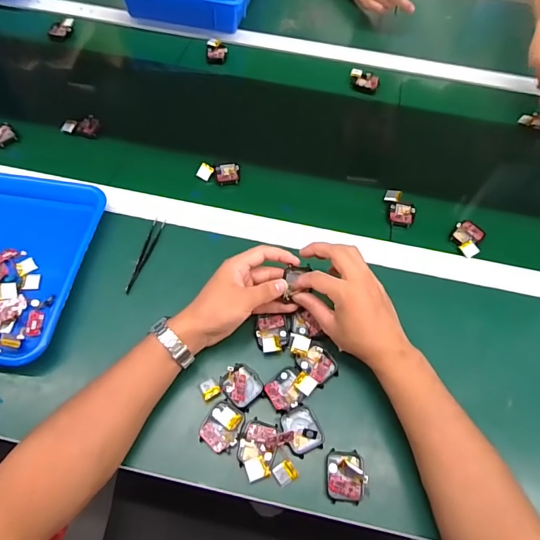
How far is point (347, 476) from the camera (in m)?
0.400
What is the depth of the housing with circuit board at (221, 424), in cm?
42.9
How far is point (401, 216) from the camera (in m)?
0.582
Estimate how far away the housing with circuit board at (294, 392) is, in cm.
44.7
